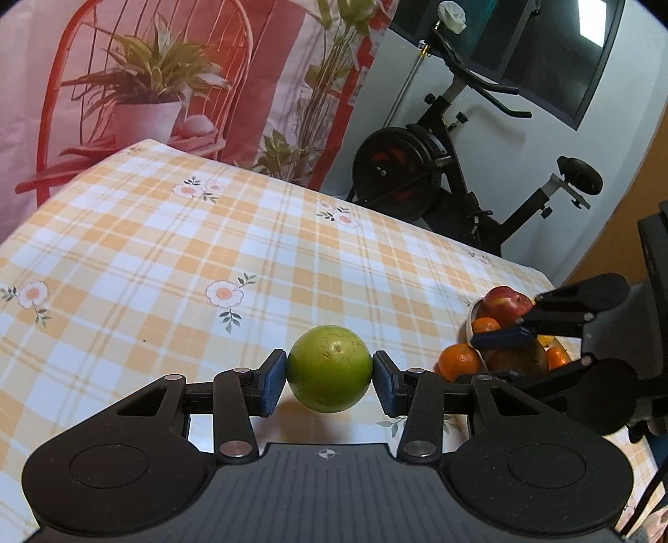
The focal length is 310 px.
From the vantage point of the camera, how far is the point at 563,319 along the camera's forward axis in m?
0.18

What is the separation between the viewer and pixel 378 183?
1.42m

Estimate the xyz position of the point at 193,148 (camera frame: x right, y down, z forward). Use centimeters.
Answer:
(-27.4, -27.8, 55.8)

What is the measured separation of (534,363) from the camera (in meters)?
0.22

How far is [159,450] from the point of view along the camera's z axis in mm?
55

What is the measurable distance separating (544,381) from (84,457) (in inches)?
8.61

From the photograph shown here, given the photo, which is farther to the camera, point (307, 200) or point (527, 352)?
point (307, 200)

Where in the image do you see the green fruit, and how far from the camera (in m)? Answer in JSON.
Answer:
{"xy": [330, 369], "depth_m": 0.130}

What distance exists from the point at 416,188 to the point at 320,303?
1.19 meters

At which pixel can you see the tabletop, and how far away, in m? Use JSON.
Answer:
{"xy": [167, 259], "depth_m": 0.247}

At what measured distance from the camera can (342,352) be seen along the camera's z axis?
134 mm

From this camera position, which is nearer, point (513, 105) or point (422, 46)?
point (513, 105)

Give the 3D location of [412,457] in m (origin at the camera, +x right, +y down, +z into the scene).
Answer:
(0.018, 0.037, 0.058)

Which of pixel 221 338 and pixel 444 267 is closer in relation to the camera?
pixel 221 338

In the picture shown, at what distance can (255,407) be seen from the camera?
98mm

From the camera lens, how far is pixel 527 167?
115.7cm

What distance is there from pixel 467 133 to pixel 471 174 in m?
0.21

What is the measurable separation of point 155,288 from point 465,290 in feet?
1.20

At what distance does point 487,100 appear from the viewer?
1.19 meters
